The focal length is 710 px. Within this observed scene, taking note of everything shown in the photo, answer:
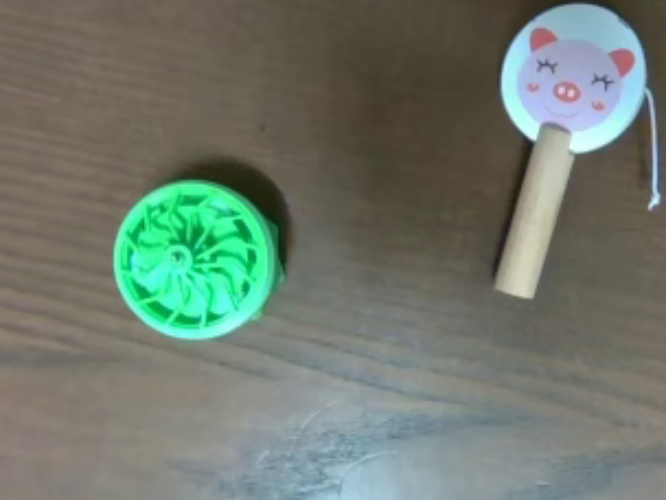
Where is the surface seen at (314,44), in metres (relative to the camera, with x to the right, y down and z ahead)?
(-0.005, -0.073, 0.267)

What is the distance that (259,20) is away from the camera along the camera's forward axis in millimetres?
270

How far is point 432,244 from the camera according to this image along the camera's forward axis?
0.848 feet

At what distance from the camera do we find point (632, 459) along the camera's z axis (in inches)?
9.62

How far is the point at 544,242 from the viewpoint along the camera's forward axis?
0.777 ft

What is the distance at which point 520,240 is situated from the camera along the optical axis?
238 mm

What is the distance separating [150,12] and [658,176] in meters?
0.191

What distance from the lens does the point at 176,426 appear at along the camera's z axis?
27.0 centimetres

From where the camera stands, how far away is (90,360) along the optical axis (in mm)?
275

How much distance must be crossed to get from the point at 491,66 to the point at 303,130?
0.072 metres

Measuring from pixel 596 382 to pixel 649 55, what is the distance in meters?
0.122

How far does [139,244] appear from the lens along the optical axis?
25.0 cm

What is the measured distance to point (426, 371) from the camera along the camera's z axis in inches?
10.13

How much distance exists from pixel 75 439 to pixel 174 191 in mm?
100

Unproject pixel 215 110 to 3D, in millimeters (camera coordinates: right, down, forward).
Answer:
(-40, -49, 272)

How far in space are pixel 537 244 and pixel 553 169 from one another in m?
0.026

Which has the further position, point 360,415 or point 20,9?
point 20,9

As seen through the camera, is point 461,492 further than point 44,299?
No

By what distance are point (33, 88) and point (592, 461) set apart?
0.241 metres

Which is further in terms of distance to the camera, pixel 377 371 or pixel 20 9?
pixel 20 9

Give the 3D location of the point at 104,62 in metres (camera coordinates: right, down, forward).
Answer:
(-0.078, -0.065, 0.278)
